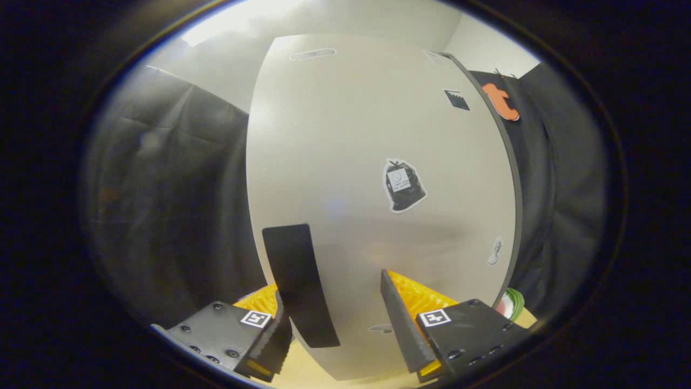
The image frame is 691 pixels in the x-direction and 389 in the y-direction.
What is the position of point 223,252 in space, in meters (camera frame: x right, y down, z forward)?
(-0.546, 0.250, 0.593)

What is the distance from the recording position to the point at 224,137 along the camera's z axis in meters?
0.681

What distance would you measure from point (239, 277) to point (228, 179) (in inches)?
20.85

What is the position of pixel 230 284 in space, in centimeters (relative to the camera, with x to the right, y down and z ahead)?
(-52.8, 41.9, 56.3)

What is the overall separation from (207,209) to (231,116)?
24.20 inches

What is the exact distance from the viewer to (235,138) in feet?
2.497

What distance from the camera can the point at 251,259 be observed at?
73.3 cm

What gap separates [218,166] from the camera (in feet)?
2.121

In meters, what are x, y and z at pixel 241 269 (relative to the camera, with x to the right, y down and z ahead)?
(-0.504, 0.359, 0.649)

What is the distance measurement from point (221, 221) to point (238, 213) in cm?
11.8

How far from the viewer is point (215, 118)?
60.1 centimetres

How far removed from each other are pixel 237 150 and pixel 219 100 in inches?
15.12

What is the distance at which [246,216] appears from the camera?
30.50 inches

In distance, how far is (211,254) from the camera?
53.5 centimetres

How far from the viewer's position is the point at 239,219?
2.384ft

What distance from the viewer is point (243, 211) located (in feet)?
2.509
